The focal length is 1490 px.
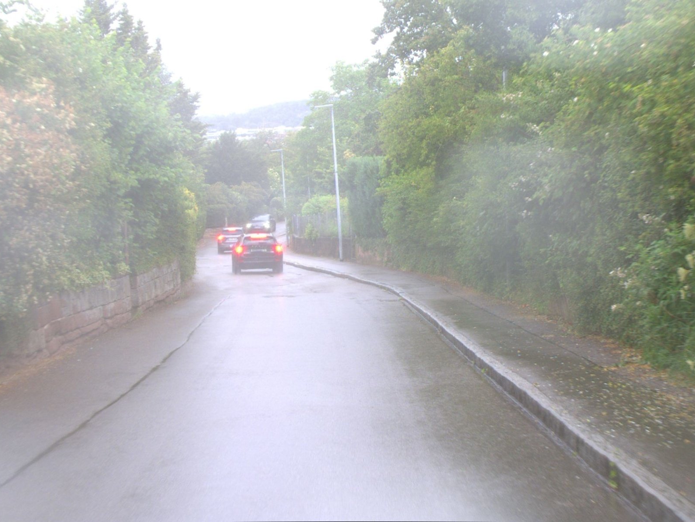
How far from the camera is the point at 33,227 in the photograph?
15.3 meters

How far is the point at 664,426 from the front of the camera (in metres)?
10.9

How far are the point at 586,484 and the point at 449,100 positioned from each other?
24.7 meters

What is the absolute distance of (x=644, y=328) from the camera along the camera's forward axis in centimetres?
1613

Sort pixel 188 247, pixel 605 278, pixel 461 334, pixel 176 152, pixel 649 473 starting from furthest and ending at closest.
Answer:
pixel 188 247, pixel 176 152, pixel 461 334, pixel 605 278, pixel 649 473

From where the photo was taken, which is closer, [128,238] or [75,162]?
[75,162]

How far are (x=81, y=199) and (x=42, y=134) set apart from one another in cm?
240

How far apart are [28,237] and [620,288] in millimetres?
6718

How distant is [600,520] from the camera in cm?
843

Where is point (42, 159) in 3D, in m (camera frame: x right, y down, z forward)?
(-3.03, -1.00, 14.81)

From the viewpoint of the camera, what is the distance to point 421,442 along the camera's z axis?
37.8 ft

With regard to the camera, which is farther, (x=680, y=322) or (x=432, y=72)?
(x=432, y=72)

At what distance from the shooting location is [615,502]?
9.01 meters

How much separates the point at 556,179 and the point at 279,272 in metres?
34.7

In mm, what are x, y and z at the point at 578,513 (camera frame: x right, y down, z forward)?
(1334, 1446, 8591)

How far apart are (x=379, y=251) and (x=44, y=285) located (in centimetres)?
3671

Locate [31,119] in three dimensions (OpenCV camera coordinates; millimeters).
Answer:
(-3281, -1454, 15478)

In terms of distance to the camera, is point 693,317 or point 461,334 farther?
point 461,334

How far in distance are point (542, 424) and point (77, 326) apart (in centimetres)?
888

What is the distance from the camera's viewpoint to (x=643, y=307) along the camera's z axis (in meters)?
16.1

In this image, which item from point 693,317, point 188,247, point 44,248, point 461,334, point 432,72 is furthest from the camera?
point 432,72

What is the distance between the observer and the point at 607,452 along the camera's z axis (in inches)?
391

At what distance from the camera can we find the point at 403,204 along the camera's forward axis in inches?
1676
